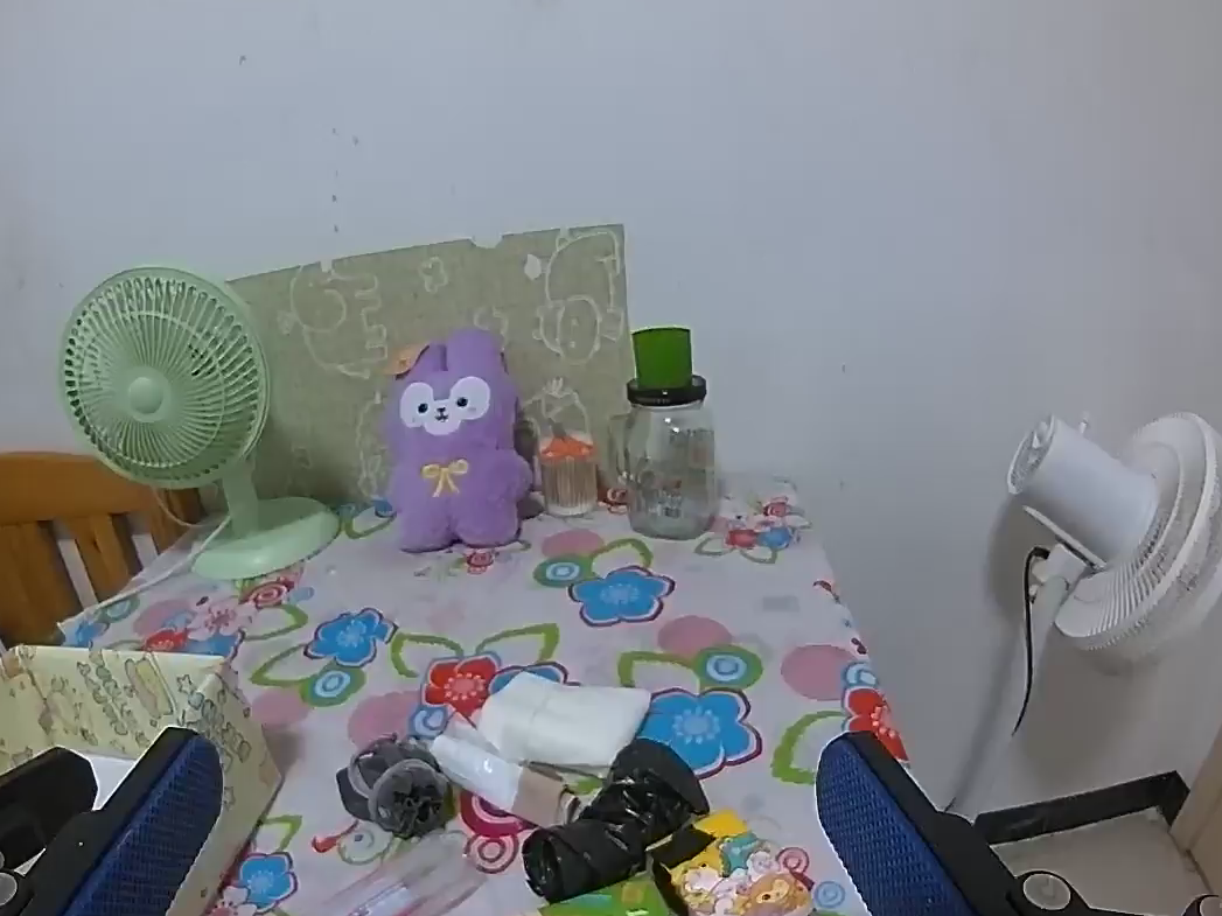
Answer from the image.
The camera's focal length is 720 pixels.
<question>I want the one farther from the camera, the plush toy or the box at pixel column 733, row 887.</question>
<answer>The plush toy</answer>
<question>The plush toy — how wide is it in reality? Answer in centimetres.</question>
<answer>About 12.6 centimetres</answer>
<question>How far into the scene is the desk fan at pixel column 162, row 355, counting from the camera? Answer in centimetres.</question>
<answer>About 56.1 centimetres</answer>
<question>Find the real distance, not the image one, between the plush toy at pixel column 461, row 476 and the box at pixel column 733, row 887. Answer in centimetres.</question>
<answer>About 46.7 centimetres</answer>
